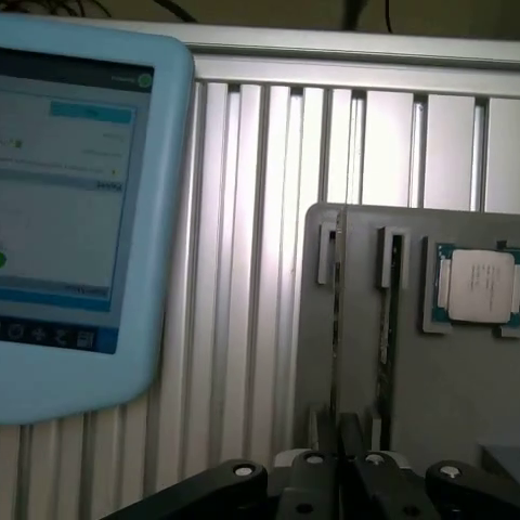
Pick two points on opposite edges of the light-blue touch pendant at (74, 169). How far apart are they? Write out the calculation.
Real span: about 21.8 cm
Opposite edges: (74, 24), (74, 413)
Apparent span = 413 - 24 = 389 px
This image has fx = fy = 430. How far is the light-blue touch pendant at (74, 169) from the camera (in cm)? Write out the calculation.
Depth = focal length * real span / apparent span = 430 * 21.8 / 389 = 24.1 cm
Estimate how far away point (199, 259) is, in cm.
27.2
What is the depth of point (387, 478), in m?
0.098
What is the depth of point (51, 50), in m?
0.239
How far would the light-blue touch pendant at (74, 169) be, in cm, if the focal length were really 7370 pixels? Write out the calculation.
Depth = focal length * real span / apparent span = 7370 * 21.8 / 389 = 413.0 cm
